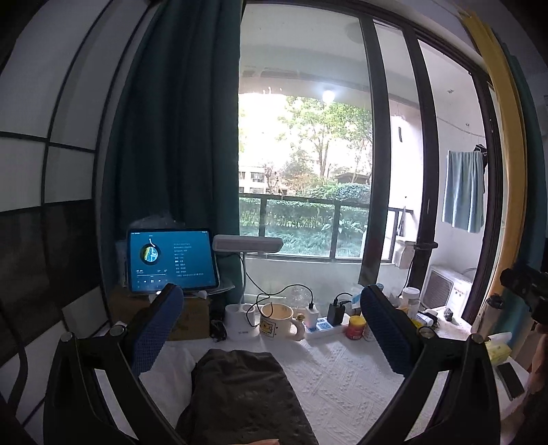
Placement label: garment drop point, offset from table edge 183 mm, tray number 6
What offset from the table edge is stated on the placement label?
183 mm
Which is the more distant of the white textured tablecloth near (342,380) and the dark grey-brown folded garment near (243,393)? Answer in a sentence.
Between the white textured tablecloth near (342,380) and the dark grey-brown folded garment near (243,393), the more distant from the lens is the white textured tablecloth.
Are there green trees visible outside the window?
Yes, green trees are visible outside the window.
How far away does the tablet near (171,260) sit from the point where this was shot? (in centimeters) Answer in a sentence.
Looking through the camera, the tablet near (171,260) is about 46.2 cm away.
Seen from the camera, which is farther off, the point at (392,142) or the mug near (277,320)? Answer in a sentence.
Between the point at (392,142) and the mug near (277,320), the one lying at greater depth is the point at (392,142).
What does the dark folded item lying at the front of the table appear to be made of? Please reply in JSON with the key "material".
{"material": "fabric"}
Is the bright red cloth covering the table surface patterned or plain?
The cloth covering the table is white rather than bright red, and it has a subtle textured pattern.
How far away from the viewer does the white desk lamp near (246,246) sit? (in centimeters) Answer in a sentence.
From where the picture was taken, the white desk lamp near (246,246) is about 41.5 cm away.
